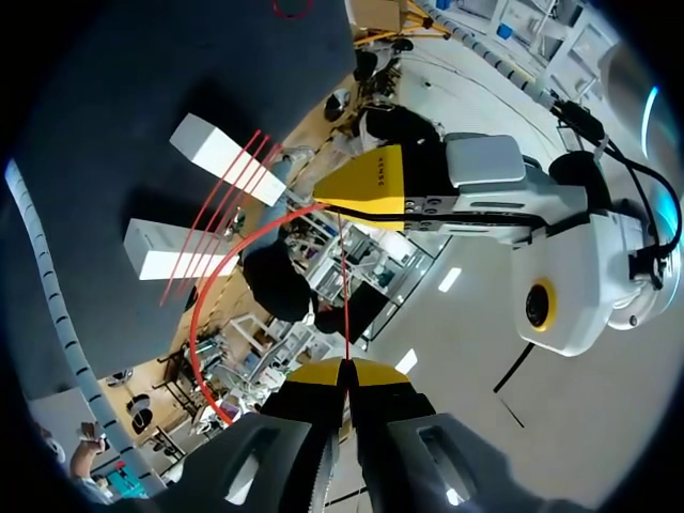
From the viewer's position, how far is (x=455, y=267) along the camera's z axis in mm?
4772

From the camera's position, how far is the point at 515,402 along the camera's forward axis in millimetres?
1073

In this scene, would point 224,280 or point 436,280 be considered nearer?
point 224,280

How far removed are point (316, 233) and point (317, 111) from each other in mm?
1911

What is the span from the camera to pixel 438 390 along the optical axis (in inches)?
85.40

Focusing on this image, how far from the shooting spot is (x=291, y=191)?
2088mm

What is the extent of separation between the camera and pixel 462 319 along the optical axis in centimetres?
294.9

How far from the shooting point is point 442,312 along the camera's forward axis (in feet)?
12.461

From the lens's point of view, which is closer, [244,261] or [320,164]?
[244,261]

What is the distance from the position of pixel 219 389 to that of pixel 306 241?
3497 mm

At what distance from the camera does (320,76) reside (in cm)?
43.1

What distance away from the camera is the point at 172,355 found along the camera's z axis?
1.847 meters

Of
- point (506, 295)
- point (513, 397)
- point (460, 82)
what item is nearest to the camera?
point (513, 397)

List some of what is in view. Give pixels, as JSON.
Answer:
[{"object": "tape", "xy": [344, 300]}]

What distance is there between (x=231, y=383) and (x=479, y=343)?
3068mm

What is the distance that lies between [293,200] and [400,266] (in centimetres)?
459.0

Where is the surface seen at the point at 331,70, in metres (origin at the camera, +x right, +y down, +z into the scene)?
(-0.043, -0.511, 0.439)

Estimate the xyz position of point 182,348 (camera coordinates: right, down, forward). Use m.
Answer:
(-1.969, 1.040, 1.993)
